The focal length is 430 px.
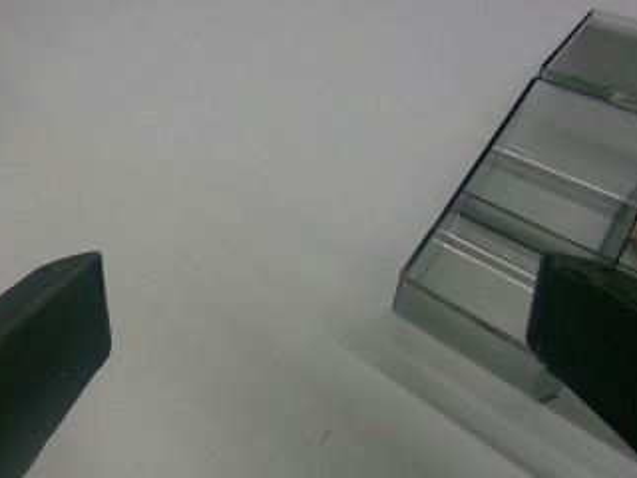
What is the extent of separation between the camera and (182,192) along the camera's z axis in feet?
0.768

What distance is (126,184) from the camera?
0.239 meters

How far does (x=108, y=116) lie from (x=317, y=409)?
0.222m

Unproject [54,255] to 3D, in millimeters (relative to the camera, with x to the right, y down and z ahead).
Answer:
(-139, 9, 215)

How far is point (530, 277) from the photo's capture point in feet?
0.659

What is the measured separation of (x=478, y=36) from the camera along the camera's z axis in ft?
0.951

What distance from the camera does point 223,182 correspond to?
237 mm

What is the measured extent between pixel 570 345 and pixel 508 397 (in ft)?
0.348

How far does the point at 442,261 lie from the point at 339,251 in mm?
48

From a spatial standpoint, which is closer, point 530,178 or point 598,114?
point 598,114

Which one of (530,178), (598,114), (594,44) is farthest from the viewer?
(594,44)

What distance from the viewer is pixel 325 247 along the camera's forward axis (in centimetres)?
21.3

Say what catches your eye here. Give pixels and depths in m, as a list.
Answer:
- box (552, 230): 0.213 m

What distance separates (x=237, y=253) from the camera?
0.698 ft

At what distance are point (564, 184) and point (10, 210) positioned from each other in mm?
298

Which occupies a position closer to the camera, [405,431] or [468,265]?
[405,431]

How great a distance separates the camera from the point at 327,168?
239 millimetres

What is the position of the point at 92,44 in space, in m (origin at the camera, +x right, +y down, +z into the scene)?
(-0.171, -0.147, 0.310)
